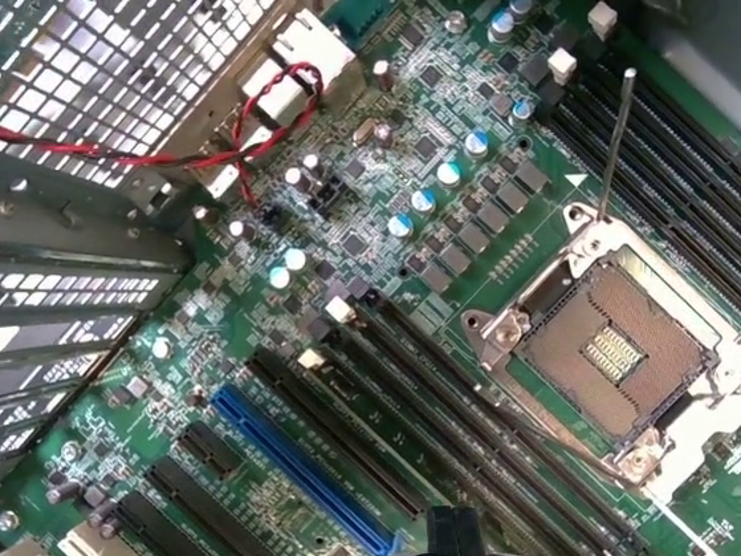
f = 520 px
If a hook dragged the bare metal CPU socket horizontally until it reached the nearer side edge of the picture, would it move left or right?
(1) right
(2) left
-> 1
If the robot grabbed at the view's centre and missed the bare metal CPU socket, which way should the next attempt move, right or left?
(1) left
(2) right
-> 2
